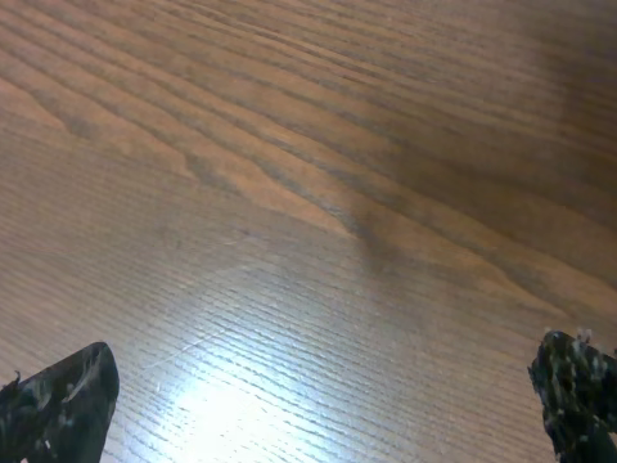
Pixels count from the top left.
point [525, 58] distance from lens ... 0.208 m.
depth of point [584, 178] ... 0.199 m.
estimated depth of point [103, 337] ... 0.232 m.
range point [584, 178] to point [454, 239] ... 0.069 m.
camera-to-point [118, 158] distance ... 0.240 m.
